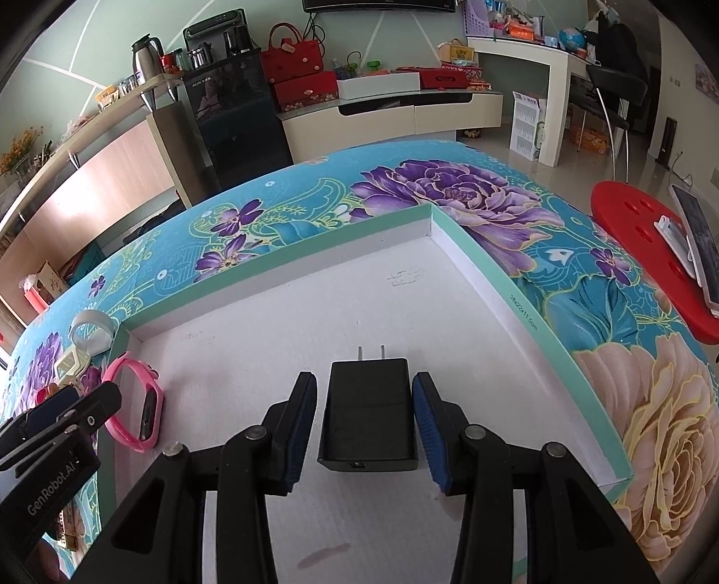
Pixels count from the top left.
Please identify which of the spot at pixel (488, 102) and the spot at pixel (122, 331) is nearest the camera. Answer: the spot at pixel (122, 331)
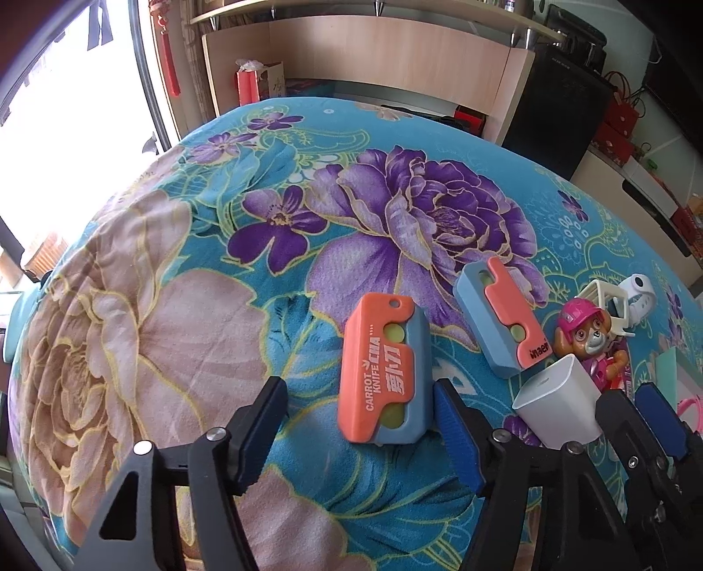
Please identify which of the spot at pixel (526, 129) and the spot at pixel (516, 371) is nearest the camera. Answer: the spot at pixel (516, 371)
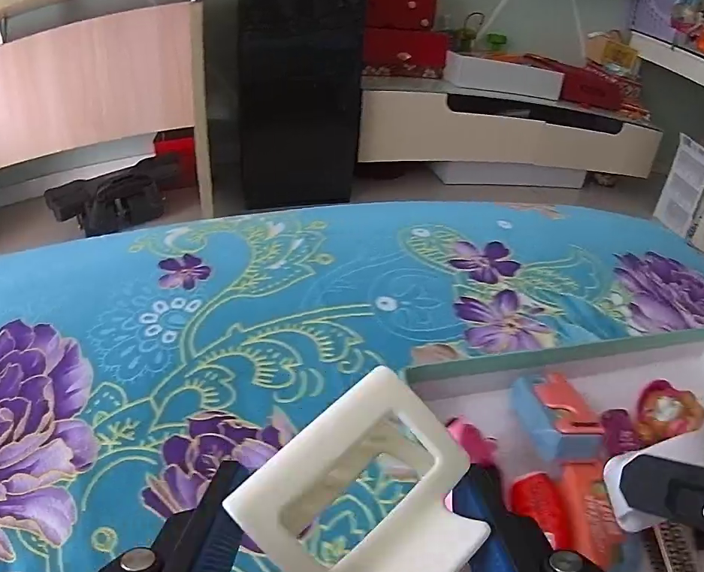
Please identify which of the spot at pixel (200, 70) and the spot at pixel (273, 158) is nearest the camera. Answer: the spot at pixel (200, 70)
